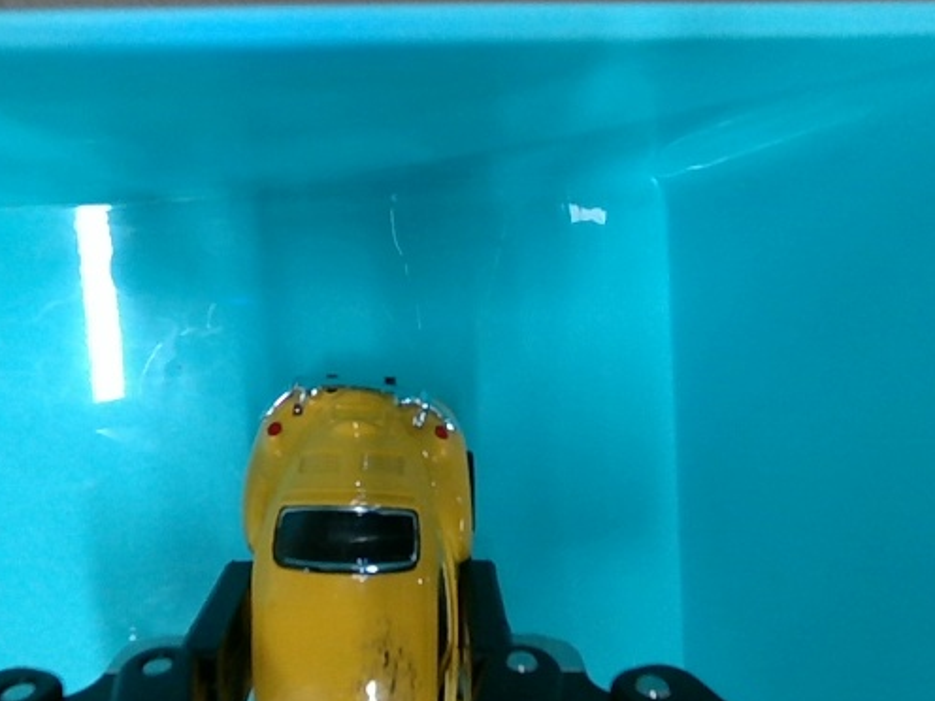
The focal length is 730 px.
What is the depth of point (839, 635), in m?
0.158
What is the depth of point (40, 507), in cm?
17.2
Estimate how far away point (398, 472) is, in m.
0.135
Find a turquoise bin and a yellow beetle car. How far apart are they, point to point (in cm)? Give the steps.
Turquoise bin: pixel (681, 245), depth ≈ 19.3 cm
Yellow beetle car: pixel (357, 504), depth ≈ 12.8 cm
Offset across the image ≈ 9.7 cm
Depth offset = 19.3 − 12.8 = 6.5 cm
Distance = √(offset across the image² + depth offset²) = √(9.7² + 6.5²) = 11.7 cm
